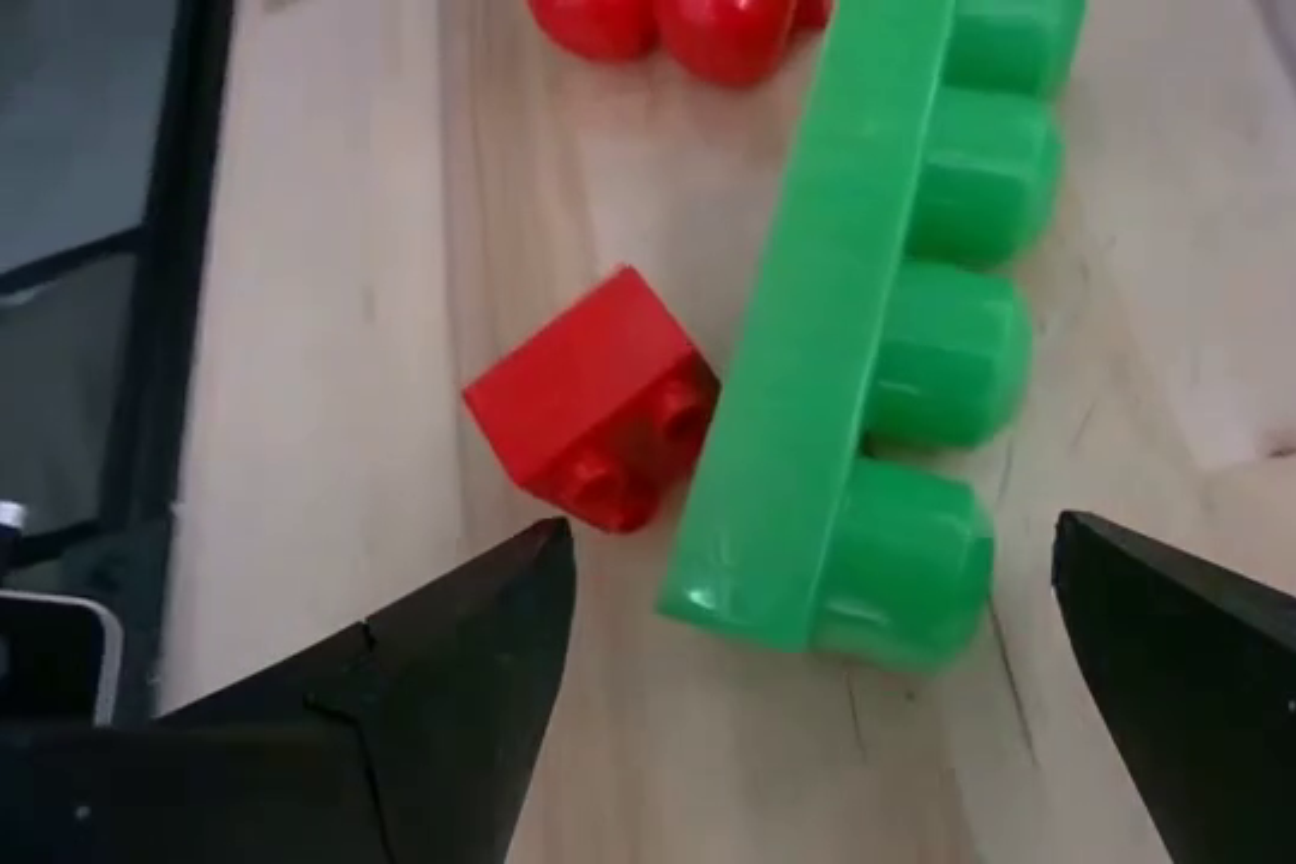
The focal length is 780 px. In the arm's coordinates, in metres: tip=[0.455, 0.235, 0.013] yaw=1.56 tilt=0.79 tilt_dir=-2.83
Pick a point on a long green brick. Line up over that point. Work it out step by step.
Long green brick: at (872, 339)
Where the gripper would land: (835, 556)
Error right in the picture ≈ 0.010 m
Error up in the picture ≈ 0.025 m
Picture right, in the arm's axes = (cos(yaw), sin(yaw)) = (cos(1.56), sin(1.56)) = (0.011, 1.000)
Picture up, in the arm's axes = (-sin(yaw), cos(yaw)) = (-1.000, 0.011)
Move = error right × picture right + error up × picture up = 0.010 × (0.011, 1.000) + 0.025 × (-1.000, 0.011) = (-0.025, 0.010) m
Goal = tip + move = (0.455, 0.235) + (-0.025, 0.010) = (0.430, 0.245) m
Distance to move = √((-0.025)² + 0.010²) = 0.027 m
Lined up before moving (within 0.02 m)? 0.027 ≥ 0.02, so no
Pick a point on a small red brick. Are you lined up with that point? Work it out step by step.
Small red brick: at (589, 397)
Where the gripper would land: (835, 556)
Error right in the picture ≈ -0.030 m
Error up in the picture ≈ 0.021 m
Picture right, in the arm's axes = (cos(yaw), sin(yaw)) = (cos(1.56), sin(1.56)) = (0.011, 1.000)
Picture up, in the arm's axes = (-sin(yaw), cos(yaw)) = (-1.000, 0.011)
Move = error right × picture right + error up × picture up = -0.030 × (0.011, 1.000) + 0.021 × (-1.000, 0.011) = (-0.021, -0.030) m
Goal = tip + move = (0.455, 0.235) + (-0.021, -0.030) = (0.434, 0.205) m
Distance to move = √((-0.021)² + (-0.030)²) = 0.037 m
Lined up (within 0.02 m)? 0.037 ≥ 0.02, so no
